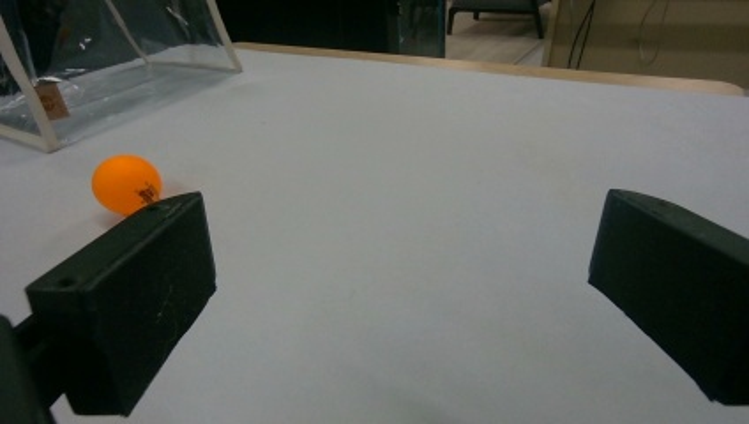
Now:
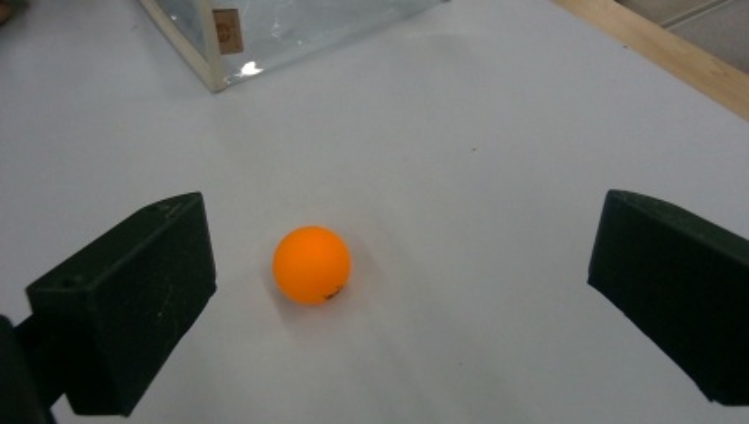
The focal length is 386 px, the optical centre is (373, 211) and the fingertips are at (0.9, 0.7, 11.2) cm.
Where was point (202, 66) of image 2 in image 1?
[29, 138]
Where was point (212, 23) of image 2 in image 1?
[36, 97]
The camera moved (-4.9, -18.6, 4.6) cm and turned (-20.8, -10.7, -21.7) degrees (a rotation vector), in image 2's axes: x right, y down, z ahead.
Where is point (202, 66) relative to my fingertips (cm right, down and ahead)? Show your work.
Same point in image 1: (29, 138)
Lens distortion: small
With the camera's turn undone = (29, 138) rotated by (20.8, 10.7, 21.7) degrees = (166, -125)
Parallax in y = -125 − 66 = -191 px
Pixels from centre = -125 − 211 = -336 px
Depth = (focal length × move down − pixels from centre × move ahead) ÷ parallax = (386 × (-18.6) − (-336) × 4.6) ÷ (-191) = (-7179.6 − (-1545.6)) ÷ (-191) = -5634 ÷ (-191) = 29.5 cm
Right of the camera ≈ -13.2 cm
Down from the camera ≈ -11.2 cm
From the fingertips = (right, down, depth) − fingertips = (-13.2, -11.2, 29.5) − (0.9, 0.7, 11.2) = (-14.1, -11.9, 18.3) cm
Would the fingertips close on that exact spot? no
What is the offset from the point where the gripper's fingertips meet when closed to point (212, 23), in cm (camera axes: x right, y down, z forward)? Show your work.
Same point in image 1: (36, 97)
Lens distortion: small
With the camera's turn undone = (36, 97) rotated by (20.8, 10.7, 21.7) degrees = (178, -177)
Parallax in y = -177 − 23 = -200 px
Pixels from centre = -177 − 211 = -388 px
Depth = (focal length × move down − pixels from centre × move ahead) ÷ parallax = (386 × (-18.6) − (-388) × 4.6) ÷ (-200) = (-7179.6 − (-1784.8)) ÷ (-200) = -5394.8 ÷ (-200) = 27.0 cm
Right of the camera ≈ -11.4 cm
Down from the camera ≈ -13.3 cm
From the fingertips = (right, down, depth) − fingertips = (-11.4, -13.3, 27.0) − (0.9, 0.7, 11.2) = (-12.3, -14.0, 15.8) cm
Would the fingertips close on that exact spot? no
